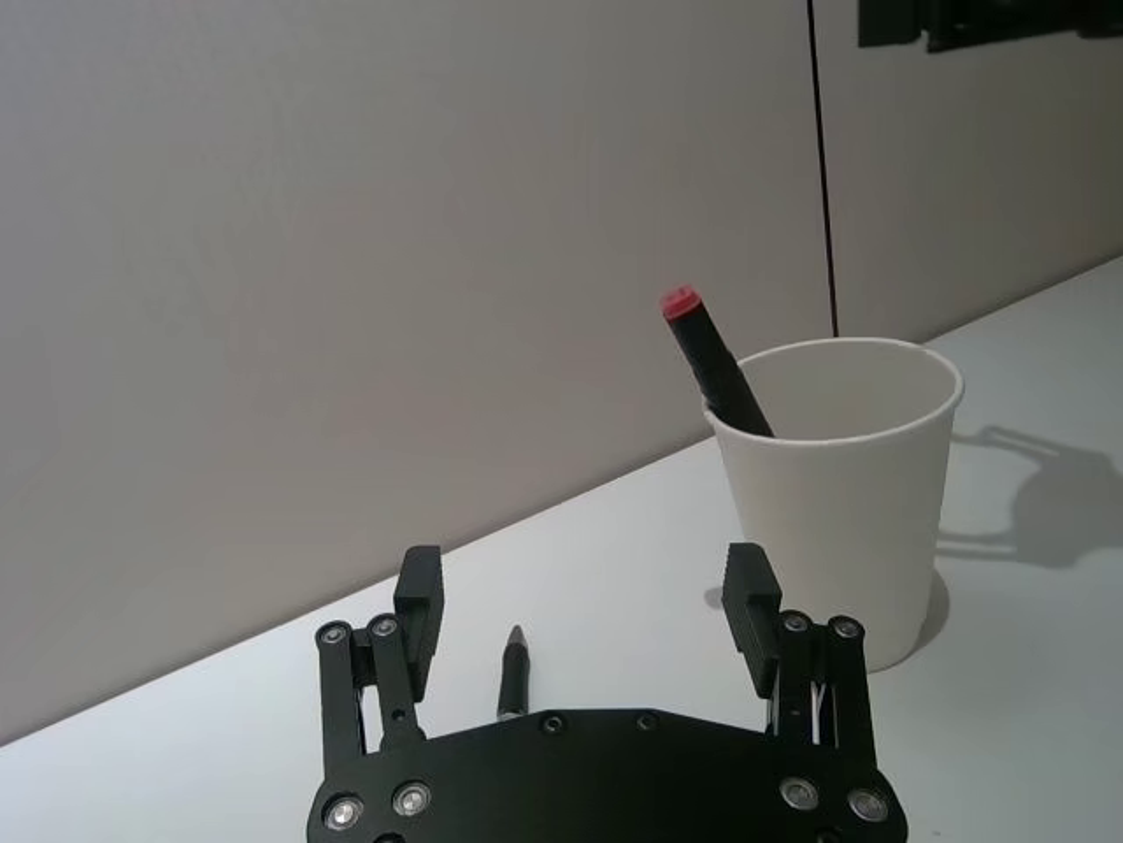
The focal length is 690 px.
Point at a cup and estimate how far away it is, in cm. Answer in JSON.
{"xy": [839, 496], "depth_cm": 22.6}
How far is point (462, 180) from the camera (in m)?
0.36
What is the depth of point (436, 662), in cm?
33.8
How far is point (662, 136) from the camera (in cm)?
39.5
